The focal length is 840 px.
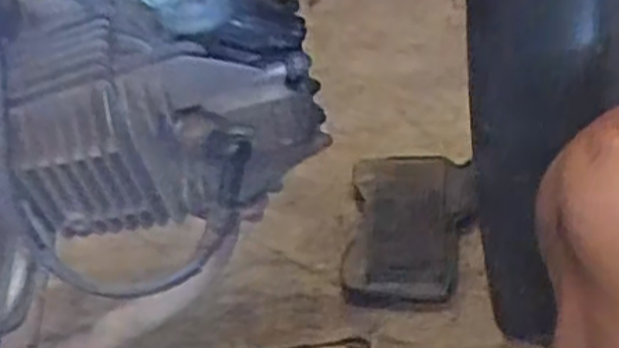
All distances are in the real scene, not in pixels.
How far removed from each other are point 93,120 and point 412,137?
624mm

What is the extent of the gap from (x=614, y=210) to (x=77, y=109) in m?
0.348

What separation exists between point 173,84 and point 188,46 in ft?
0.098

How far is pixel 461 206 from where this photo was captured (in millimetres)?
944

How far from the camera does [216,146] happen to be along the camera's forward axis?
1.796 feet

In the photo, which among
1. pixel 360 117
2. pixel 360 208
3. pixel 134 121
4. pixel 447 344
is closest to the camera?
pixel 134 121

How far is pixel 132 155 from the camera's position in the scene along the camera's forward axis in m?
0.529

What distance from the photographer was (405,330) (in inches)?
33.65

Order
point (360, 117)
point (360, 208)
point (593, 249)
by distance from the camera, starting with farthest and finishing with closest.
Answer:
point (360, 117) > point (360, 208) > point (593, 249)

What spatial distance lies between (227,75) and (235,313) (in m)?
0.420

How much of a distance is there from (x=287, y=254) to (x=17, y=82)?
1.568 feet

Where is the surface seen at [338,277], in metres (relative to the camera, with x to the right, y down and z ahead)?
(0.032, 0.112, 0.907)

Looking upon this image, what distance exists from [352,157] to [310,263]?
18.7 centimetres

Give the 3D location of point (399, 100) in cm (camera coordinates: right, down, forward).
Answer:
(12.5, -10.1, 115.9)

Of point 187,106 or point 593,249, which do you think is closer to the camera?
point 593,249

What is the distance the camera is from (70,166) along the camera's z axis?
534mm

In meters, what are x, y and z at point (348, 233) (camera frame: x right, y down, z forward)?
(0.045, 0.068, 0.960)

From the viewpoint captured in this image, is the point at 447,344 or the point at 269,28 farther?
the point at 447,344

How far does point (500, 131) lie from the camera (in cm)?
52.8

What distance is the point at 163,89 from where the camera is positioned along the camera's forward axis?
530 millimetres

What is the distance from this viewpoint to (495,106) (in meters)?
0.502

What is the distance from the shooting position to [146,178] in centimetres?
54.3

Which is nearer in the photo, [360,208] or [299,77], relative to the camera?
[299,77]
